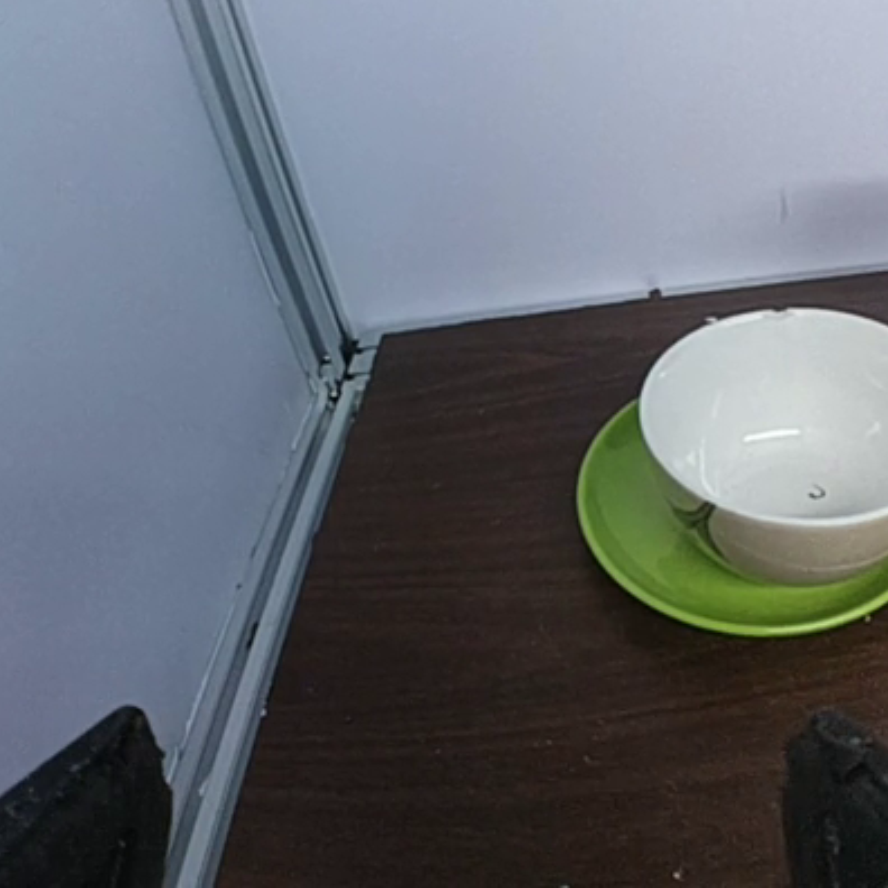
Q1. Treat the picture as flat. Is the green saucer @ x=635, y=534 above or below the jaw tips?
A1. above

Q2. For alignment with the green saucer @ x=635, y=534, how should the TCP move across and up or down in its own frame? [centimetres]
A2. right: 6.3 centimetres; down: 9.0 centimetres

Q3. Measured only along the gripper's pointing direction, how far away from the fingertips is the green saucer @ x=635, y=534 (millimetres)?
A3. about 173 millimetres

